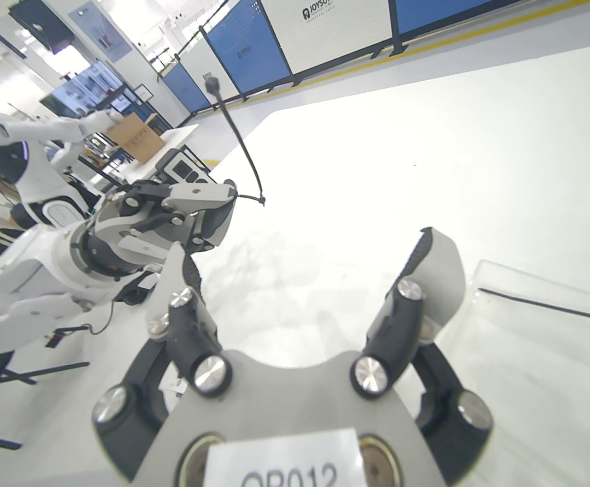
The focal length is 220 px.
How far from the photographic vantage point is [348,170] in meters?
0.34

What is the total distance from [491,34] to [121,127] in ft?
8.51

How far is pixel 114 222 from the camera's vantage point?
164 mm

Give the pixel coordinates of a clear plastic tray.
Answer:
[530, 281]

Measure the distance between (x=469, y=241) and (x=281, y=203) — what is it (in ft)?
0.87

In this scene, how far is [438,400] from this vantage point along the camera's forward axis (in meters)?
0.07

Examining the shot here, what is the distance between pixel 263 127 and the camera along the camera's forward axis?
0.65 meters

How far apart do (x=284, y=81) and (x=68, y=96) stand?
3.62 metres

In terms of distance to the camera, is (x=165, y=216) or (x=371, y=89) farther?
(x=371, y=89)

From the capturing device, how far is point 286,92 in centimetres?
272.9

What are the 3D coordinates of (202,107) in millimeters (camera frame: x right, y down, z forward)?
(-1967, -2553, 4210)

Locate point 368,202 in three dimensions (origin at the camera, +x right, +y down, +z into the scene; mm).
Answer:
(95, -40, 281)

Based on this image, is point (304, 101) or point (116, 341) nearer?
point (116, 341)

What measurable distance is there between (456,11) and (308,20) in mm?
1319

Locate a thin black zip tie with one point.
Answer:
[236,131]

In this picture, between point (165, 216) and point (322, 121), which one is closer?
point (165, 216)

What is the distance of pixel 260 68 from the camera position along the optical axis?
288.1cm

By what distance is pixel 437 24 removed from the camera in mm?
1653

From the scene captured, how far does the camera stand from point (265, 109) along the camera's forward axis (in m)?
2.77
